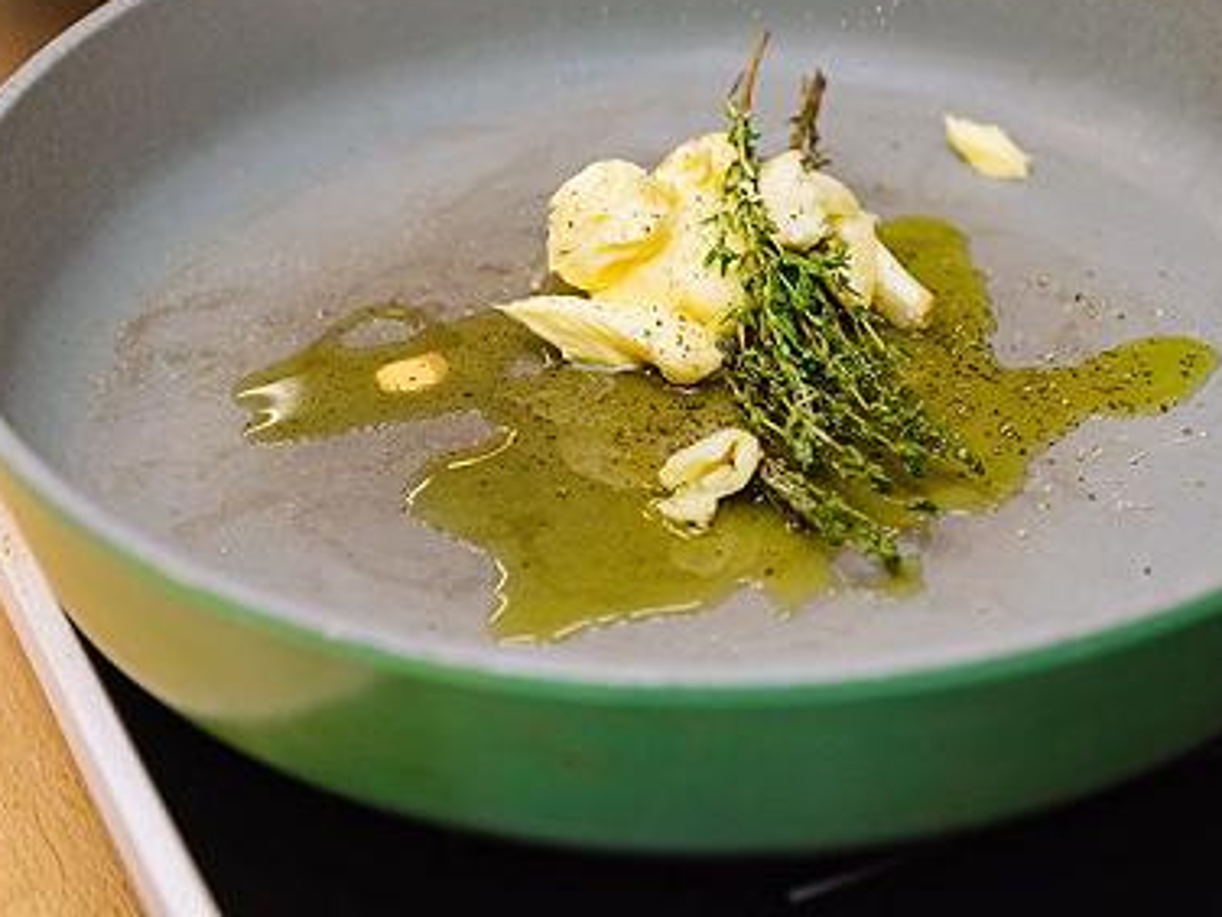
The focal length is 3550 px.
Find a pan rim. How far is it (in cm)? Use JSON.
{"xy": [619, 677], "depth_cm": 56.6}
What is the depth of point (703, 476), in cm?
67.5
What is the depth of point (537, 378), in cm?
71.5
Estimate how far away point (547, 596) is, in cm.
65.4
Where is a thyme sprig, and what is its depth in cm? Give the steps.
Location: (814, 362)
Edge pixels: (736, 82), (892, 570)
Span in pixels = √((892 − 736)² + (570 − 82)²) = 512 px
True span ≈ 9.9 cm
Distance from the camera = focal length × true span / span in pixels = 3550 × 9.9 / 512 = 68.6 cm
